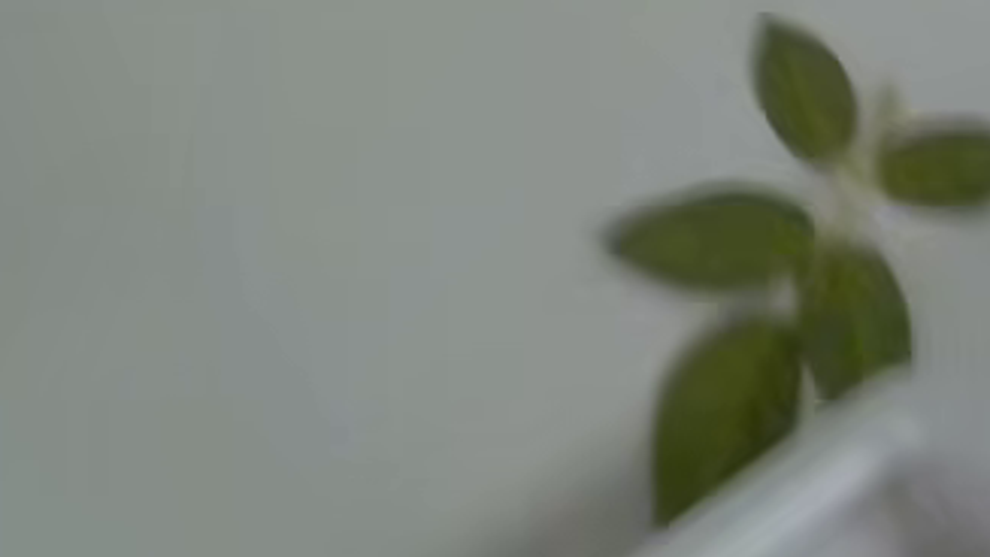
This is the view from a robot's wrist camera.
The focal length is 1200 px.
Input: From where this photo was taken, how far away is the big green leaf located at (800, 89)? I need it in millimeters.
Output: 355
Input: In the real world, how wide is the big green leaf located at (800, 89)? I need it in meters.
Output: 0.027
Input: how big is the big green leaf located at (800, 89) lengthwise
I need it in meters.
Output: 0.044
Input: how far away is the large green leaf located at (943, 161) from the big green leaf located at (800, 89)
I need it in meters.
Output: 0.048
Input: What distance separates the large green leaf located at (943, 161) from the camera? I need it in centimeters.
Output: 35.5
